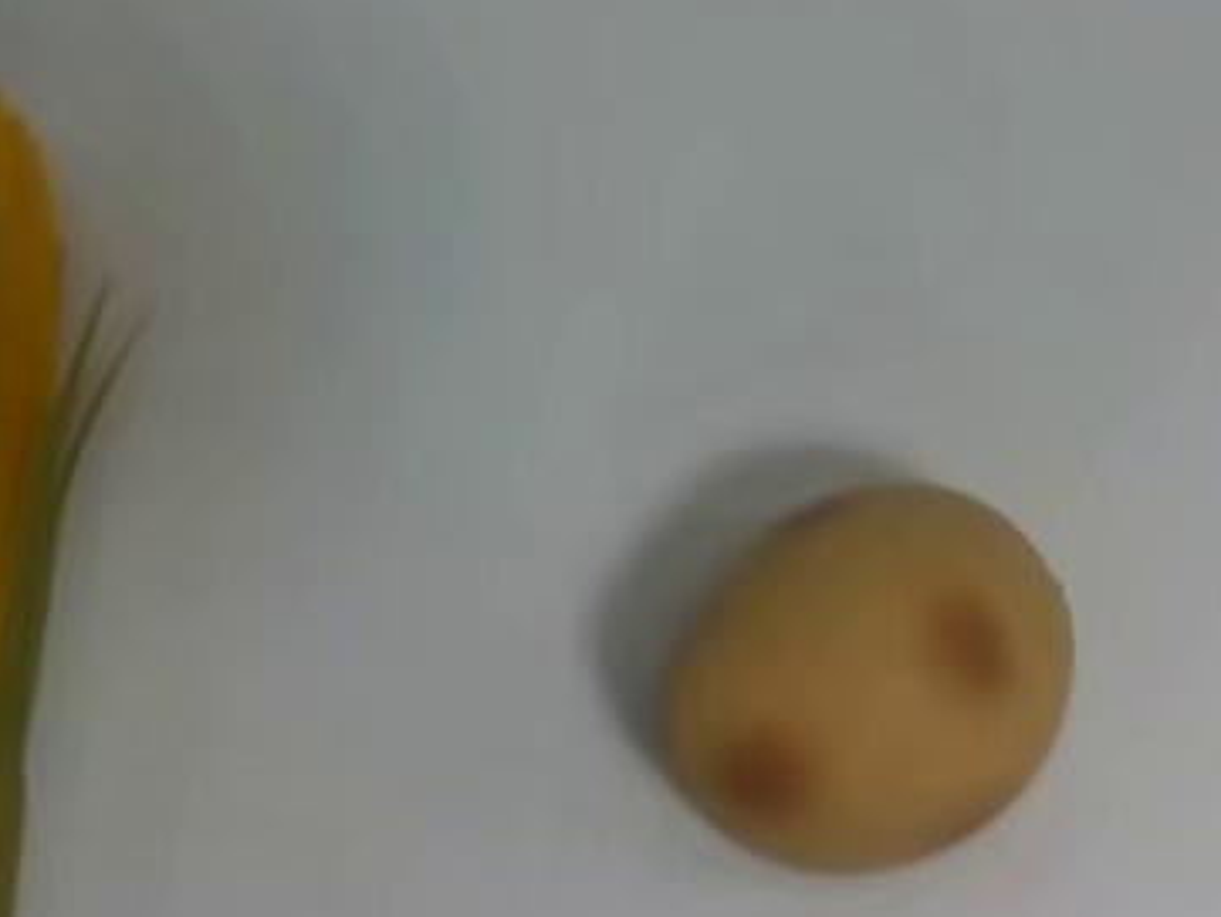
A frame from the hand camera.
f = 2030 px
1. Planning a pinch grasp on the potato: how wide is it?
6.1 cm
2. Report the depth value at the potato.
34.4 cm
